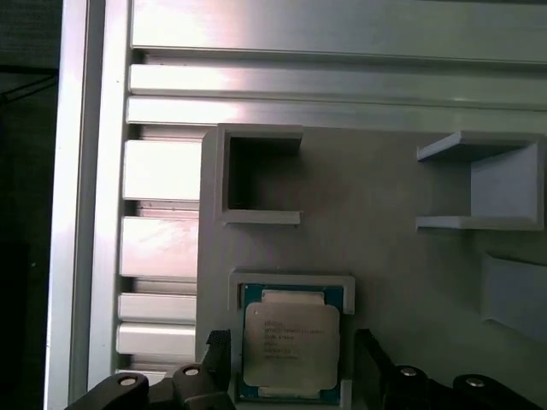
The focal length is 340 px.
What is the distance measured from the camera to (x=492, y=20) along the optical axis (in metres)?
0.176

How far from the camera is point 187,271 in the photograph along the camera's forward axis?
176 millimetres

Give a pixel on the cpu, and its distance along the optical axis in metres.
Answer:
(291,346), 0.151 metres

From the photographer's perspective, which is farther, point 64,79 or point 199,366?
point 64,79

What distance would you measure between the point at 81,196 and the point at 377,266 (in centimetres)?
15.6

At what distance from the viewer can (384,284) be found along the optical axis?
16.7cm

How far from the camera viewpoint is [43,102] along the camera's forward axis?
3.410 feet

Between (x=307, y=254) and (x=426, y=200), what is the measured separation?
6.5 centimetres

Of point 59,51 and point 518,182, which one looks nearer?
point 518,182

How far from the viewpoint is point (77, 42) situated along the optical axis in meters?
0.177

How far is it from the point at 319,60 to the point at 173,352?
0.560ft

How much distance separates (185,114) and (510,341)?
201 millimetres

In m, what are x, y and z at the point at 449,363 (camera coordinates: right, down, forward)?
(0.088, 0.077, 0.167)

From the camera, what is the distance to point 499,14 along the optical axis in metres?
0.176

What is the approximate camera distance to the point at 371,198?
6.63 inches

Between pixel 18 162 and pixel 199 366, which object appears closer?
pixel 199 366

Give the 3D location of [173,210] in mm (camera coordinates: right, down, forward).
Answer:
(-52, 1, 179)

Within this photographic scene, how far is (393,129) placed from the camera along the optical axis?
0.176m
